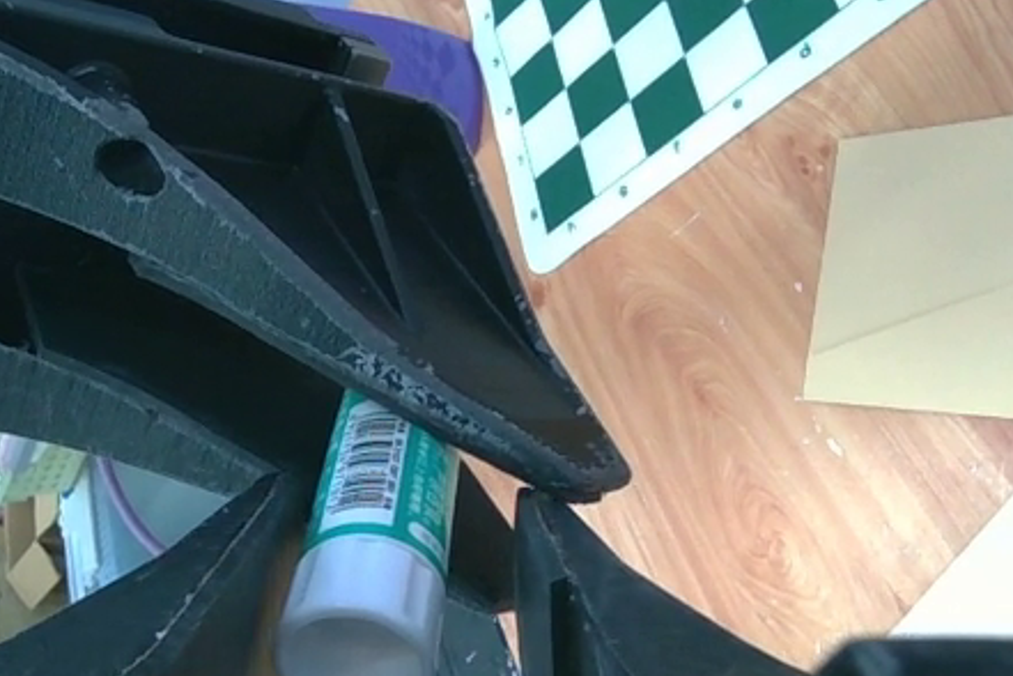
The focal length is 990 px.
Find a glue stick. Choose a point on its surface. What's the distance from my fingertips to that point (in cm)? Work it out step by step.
Where the fingertips would meet: at (405, 498), depth ≈ 14.9 cm
Glue stick: at (357, 647), depth ≈ 11.2 cm
Forward = object depth - fingertip depth = 11.2 - 14.9 = -3.7 cm
Right of the fingertips ≈ -0.4 cm
Down from the fingertips ≈ 1.2 cm
Straight-line distance = √(forward² + right² + down²) = √((-3.7)² + (-0.4)² + 1.2²) = 3.9 cm
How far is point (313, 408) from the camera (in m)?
0.17
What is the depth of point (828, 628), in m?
0.39
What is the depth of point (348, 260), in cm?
15.0
